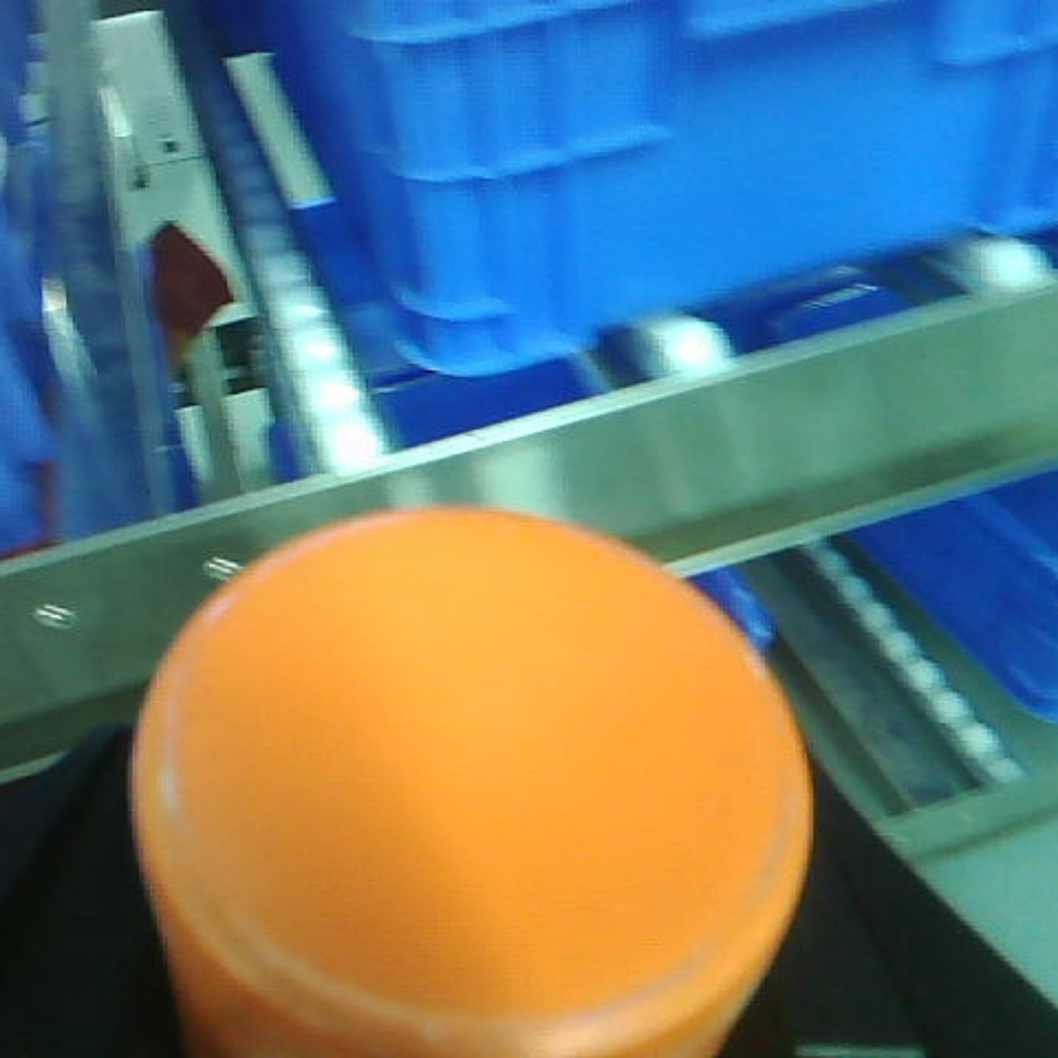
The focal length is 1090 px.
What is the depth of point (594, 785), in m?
0.08
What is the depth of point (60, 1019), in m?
0.07
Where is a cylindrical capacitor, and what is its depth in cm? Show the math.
Location: (472, 770)
Opposite edges: (131, 783), (812, 783)
Apparent size = 812 - 131 = 681 px
Actual size ~ 4.8 cm
Distance = focal length * actual size / apparent size = 1090 * 4.8 / 681 = 7.7 cm
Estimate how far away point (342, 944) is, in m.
0.07
